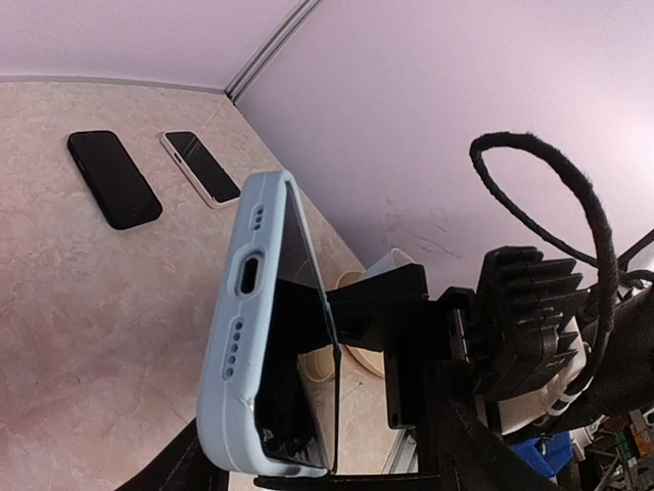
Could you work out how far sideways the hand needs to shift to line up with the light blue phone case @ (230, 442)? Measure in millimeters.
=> Left: 17 mm.
